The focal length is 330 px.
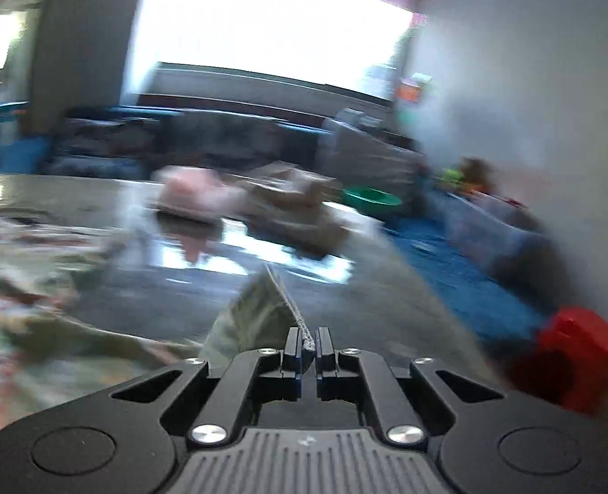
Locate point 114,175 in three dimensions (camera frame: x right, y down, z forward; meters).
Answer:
(-0.990, -0.381, 1.523)

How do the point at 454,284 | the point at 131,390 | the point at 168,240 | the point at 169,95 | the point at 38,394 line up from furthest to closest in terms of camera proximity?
1. the point at 169,95
2. the point at 454,284
3. the point at 168,240
4. the point at 38,394
5. the point at 131,390

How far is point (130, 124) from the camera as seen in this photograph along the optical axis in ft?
5.321

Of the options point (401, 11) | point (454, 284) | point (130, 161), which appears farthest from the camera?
point (401, 11)

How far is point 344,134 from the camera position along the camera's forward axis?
6.280ft

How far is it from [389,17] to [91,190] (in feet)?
9.844

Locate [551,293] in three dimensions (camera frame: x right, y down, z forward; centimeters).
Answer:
(109.5, 19.6, 117.2)

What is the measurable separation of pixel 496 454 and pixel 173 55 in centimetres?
298.3

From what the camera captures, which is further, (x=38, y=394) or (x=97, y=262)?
(x=97, y=262)

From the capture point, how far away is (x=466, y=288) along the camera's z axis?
113.5 centimetres

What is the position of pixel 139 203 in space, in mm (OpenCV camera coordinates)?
(-267, -72, 496)

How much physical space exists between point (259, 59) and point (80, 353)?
2.793 metres

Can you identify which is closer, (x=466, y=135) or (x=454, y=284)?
(x=454, y=284)

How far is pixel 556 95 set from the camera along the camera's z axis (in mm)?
1142

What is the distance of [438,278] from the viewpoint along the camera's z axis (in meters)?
1.159

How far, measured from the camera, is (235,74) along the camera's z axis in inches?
93.26

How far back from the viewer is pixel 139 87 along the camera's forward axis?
6.506 ft

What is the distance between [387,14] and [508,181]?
2016 millimetres

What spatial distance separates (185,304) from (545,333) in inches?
44.05

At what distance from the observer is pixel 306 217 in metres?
0.509

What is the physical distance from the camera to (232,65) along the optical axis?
2.434 metres

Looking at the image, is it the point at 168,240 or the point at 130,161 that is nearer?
the point at 168,240

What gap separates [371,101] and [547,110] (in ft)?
5.521
